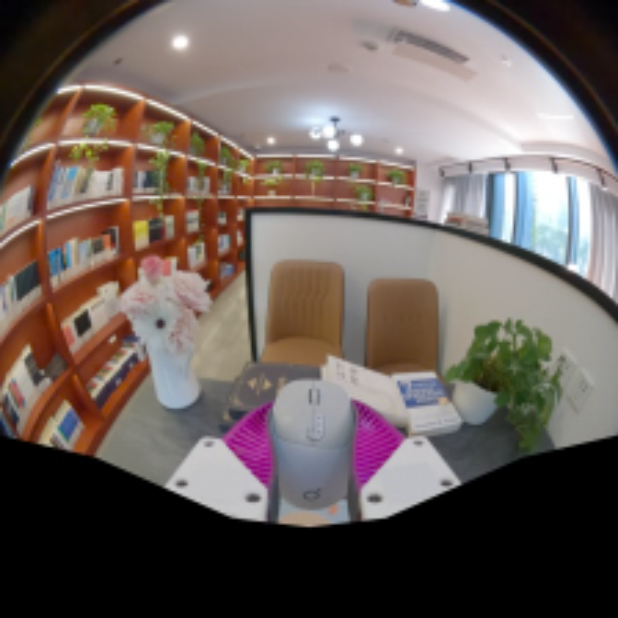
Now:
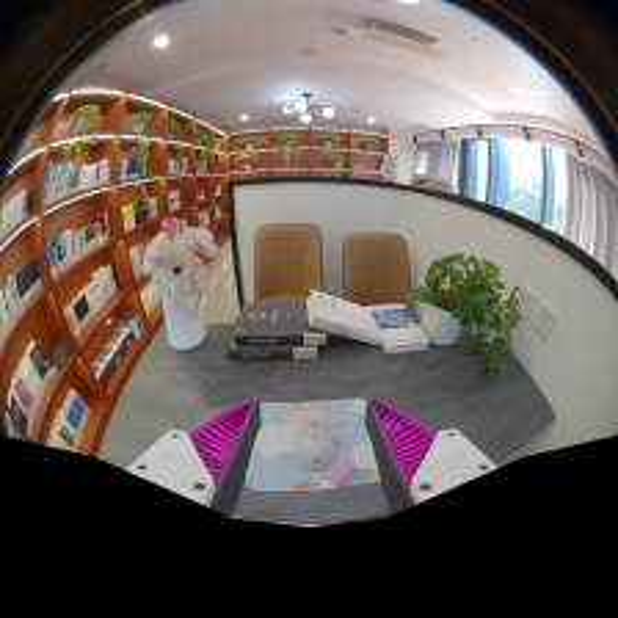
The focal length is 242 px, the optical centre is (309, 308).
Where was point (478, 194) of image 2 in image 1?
[504, 232]
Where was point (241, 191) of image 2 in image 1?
[260, 221]
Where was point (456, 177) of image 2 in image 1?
[483, 213]
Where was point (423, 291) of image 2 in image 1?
[465, 367]
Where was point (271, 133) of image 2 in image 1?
[297, 159]
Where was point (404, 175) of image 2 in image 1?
[432, 211]
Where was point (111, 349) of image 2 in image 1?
[112, 368]
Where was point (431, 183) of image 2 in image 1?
[466, 223]
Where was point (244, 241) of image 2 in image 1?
[259, 276]
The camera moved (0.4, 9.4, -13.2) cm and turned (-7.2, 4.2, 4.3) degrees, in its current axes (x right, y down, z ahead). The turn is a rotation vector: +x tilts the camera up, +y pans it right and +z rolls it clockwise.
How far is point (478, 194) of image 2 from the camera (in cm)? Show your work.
In image 1: (504, 232)
Lens distortion: too large to triangulate
Depth ≈ 253.4 cm
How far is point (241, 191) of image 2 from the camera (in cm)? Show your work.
In image 1: (260, 221)
Lens distortion: too large to triangulate
Depth ≈ 135.8 cm
